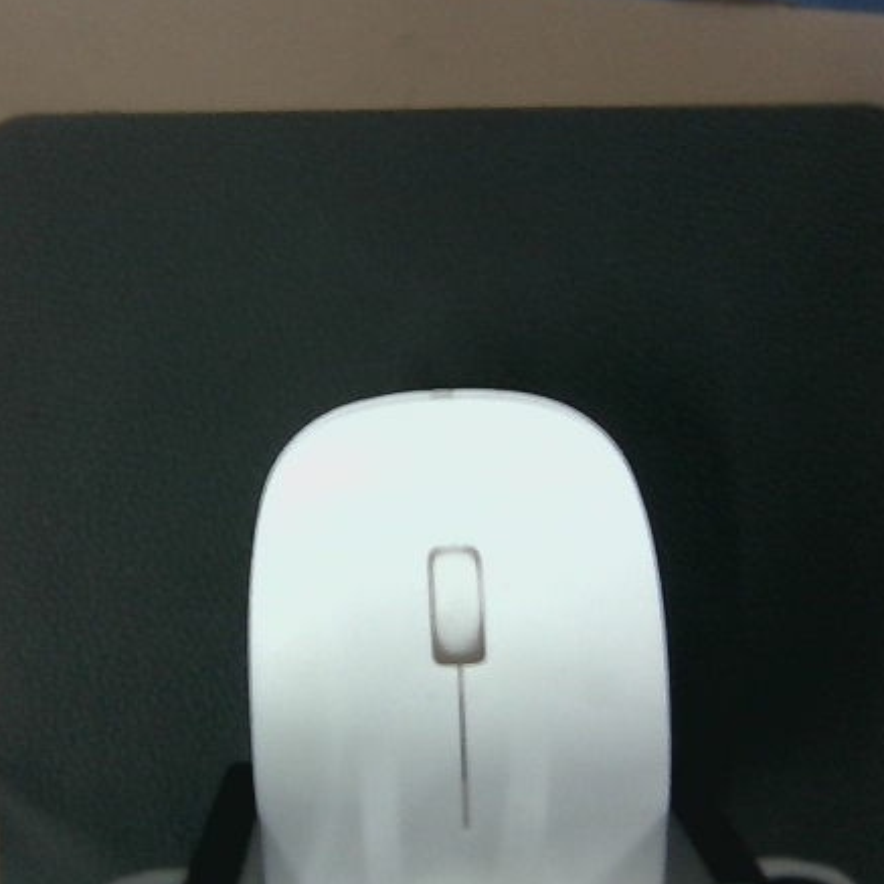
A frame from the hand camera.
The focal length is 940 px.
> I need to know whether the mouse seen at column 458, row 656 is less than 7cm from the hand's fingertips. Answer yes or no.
Yes
